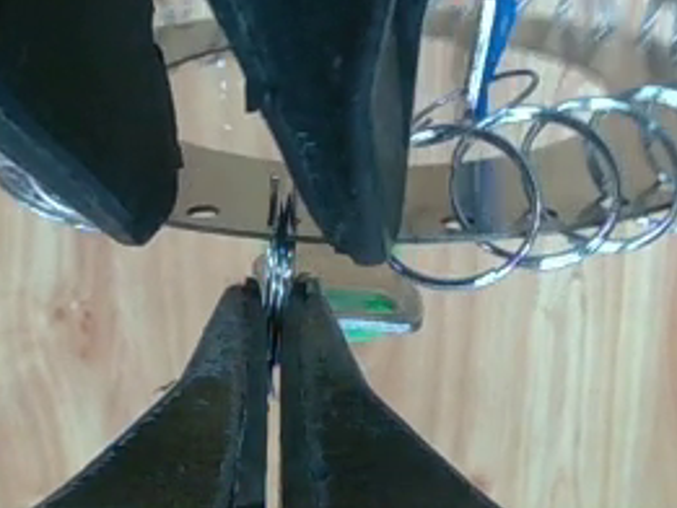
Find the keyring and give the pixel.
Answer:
(610, 164)

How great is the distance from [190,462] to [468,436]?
36.6 cm

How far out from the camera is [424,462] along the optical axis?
0.09 meters

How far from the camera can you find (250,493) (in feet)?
0.28

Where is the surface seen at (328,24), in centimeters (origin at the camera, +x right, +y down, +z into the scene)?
(-0.1, -1.8, 8.7)

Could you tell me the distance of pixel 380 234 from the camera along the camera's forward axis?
0.12m

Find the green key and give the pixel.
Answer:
(369, 312)

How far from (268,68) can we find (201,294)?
35.0cm

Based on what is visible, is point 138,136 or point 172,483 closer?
point 172,483

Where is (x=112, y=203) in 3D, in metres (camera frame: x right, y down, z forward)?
(-0.025, -0.006, 0.124)

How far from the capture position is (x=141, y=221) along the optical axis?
0.429 ft

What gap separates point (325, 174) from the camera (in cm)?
10.9

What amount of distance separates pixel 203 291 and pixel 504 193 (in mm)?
300

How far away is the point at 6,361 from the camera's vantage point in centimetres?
45.8

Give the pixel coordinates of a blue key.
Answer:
(496, 16)

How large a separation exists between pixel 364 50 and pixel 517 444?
0.37 m

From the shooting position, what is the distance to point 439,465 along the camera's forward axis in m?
0.09

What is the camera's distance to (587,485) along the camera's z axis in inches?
17.64
